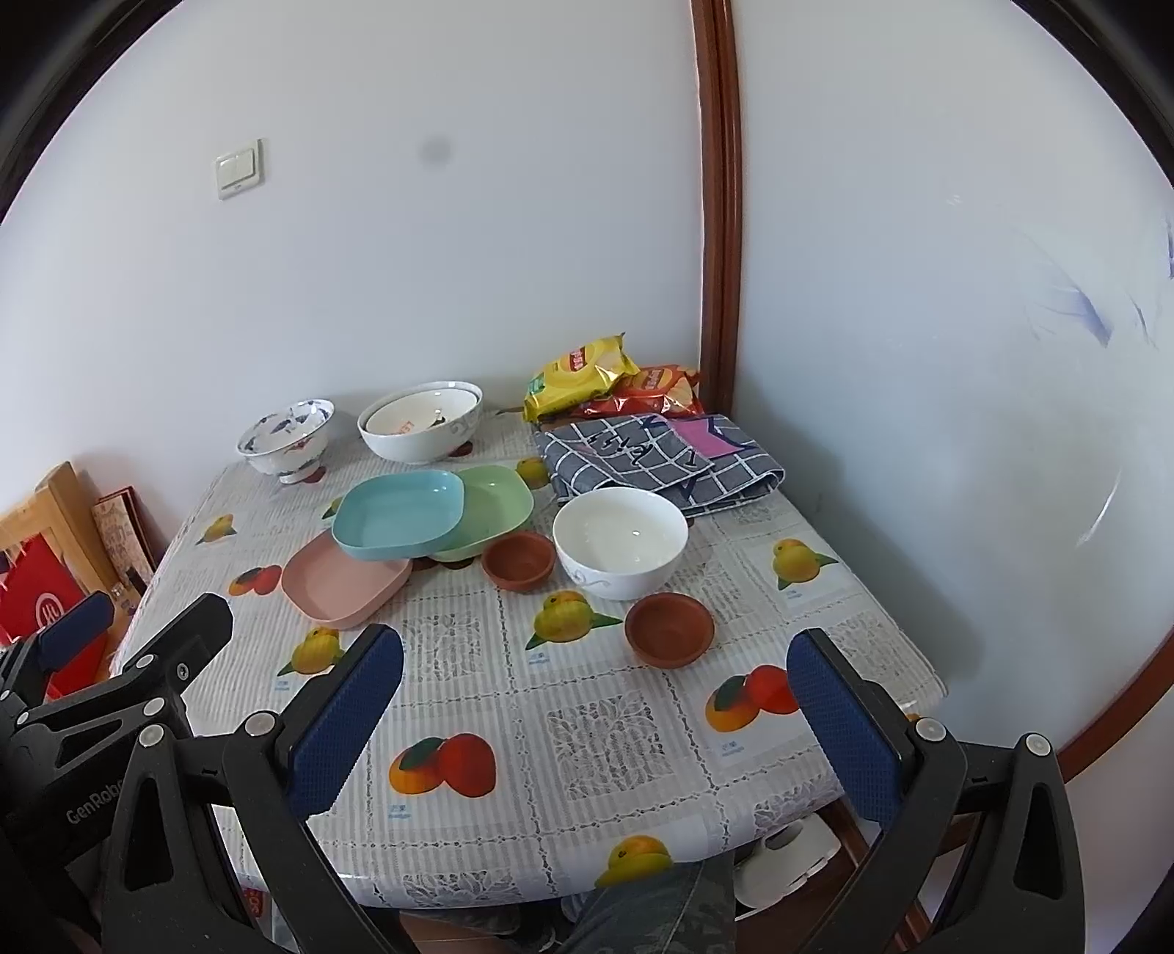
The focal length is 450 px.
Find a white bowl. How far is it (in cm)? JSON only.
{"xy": [621, 541], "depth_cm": 44.6}
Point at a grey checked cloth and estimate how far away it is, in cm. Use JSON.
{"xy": [703, 461], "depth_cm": 54.3}
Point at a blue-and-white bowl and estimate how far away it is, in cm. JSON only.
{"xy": [287, 459], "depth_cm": 54.2}
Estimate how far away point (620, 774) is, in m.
0.278
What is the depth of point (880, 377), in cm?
47.3
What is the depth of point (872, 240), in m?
0.411
